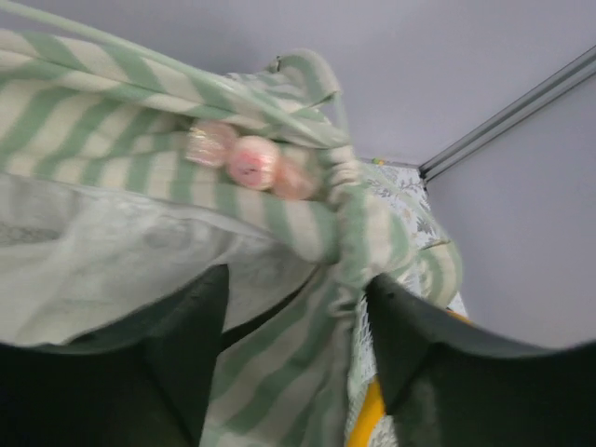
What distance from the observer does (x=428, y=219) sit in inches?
26.92

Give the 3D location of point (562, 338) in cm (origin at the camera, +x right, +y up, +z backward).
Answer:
(40.8, -17.3, -55.6)

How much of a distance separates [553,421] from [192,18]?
398mm

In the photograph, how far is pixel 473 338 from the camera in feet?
0.247

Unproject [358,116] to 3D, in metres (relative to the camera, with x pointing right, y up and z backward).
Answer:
(0.089, 0.167, -0.552)

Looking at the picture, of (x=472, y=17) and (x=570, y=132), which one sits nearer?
(x=472, y=17)

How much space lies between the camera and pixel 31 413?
0.146ft

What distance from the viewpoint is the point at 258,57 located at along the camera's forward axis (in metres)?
0.408

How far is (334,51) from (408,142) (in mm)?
292

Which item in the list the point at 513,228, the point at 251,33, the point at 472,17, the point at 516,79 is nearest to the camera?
the point at 251,33

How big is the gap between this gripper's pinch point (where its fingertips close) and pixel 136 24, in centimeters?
32.1

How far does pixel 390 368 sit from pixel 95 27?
0.386 meters

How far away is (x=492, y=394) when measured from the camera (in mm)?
53

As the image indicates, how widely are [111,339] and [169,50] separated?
37.6 cm

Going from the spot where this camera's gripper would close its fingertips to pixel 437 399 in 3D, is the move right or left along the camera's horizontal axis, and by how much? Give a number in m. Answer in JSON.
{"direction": "right", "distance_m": 0.029}

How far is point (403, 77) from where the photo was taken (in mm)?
492

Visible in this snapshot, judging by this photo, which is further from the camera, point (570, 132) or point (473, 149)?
point (473, 149)

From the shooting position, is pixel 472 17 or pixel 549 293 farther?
pixel 549 293

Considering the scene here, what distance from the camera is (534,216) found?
59.5 cm

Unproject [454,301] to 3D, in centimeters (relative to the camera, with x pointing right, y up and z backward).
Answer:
(28.0, -13.4, -65.2)

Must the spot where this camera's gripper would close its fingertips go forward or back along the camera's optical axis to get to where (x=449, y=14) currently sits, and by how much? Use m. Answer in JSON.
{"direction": "forward", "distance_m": 0.259}

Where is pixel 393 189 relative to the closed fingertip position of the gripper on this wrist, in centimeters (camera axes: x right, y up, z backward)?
(17.4, 8.8, -51.6)

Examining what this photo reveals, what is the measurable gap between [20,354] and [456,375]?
63mm

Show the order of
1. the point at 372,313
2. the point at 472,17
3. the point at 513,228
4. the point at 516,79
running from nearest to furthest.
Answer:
the point at 372,313 → the point at 472,17 → the point at 516,79 → the point at 513,228

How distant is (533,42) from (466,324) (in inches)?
21.65

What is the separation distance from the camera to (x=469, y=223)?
2.269 feet

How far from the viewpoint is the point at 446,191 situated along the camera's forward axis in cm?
73.6
